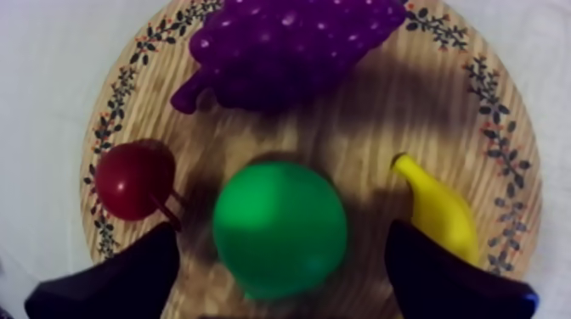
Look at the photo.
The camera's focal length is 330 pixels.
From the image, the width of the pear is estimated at 2.4 in.
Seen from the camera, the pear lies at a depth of 5.3 in.
